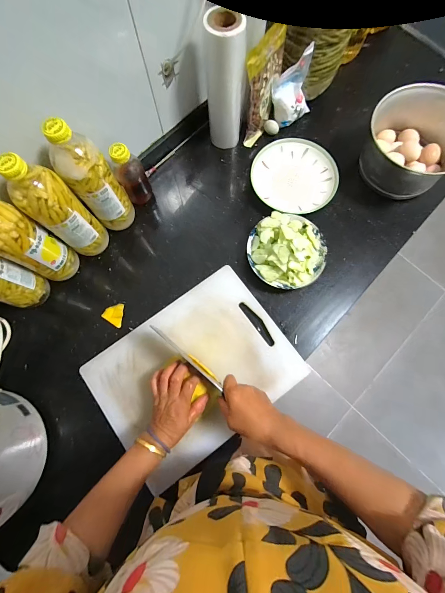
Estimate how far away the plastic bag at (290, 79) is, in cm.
63.1
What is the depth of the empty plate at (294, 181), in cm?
65.3
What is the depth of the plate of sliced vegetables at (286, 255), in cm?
58.6
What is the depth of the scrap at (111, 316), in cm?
59.0
